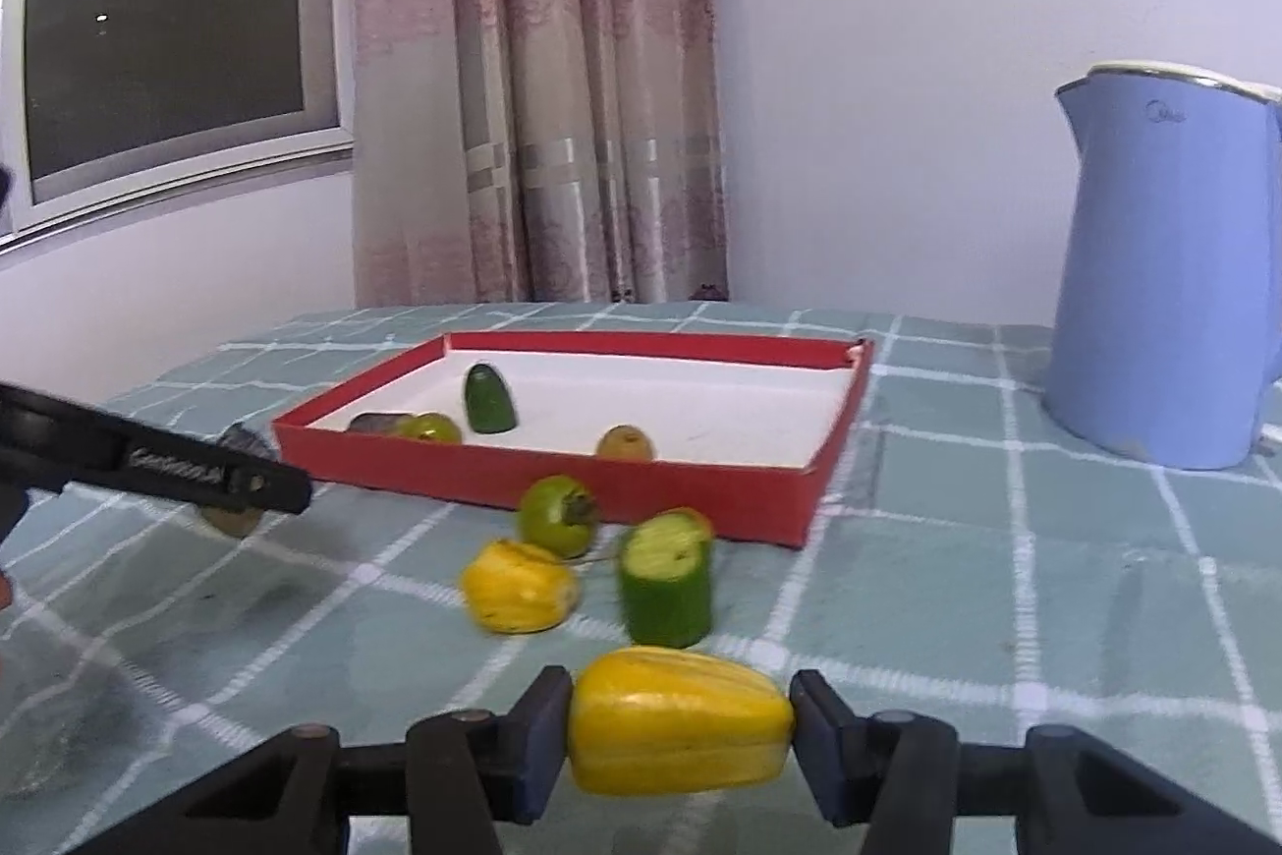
Can I get the width of the yellow fruit at (515, 586)? -> 39 mm
Between the green fruit at (558, 515) and the blue kettle, what's closest to the camera? -> the green fruit
